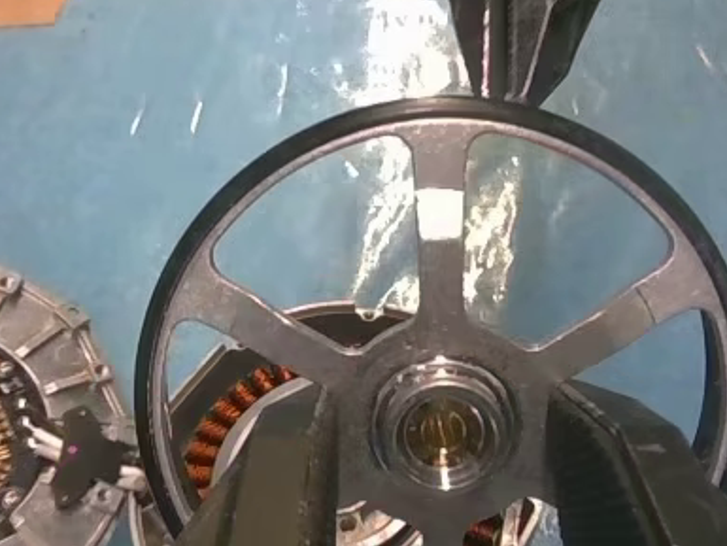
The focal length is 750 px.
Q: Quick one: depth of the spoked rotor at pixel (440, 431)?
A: Approximately 0.096 m.
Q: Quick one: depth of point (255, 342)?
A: Approximately 0.097 m.
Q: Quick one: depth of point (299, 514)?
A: Approximately 0.066 m.
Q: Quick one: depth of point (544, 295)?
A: Approximately 0.244 m.
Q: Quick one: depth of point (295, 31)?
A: Approximately 0.355 m.
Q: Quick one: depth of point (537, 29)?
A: Approximately 0.126 m.
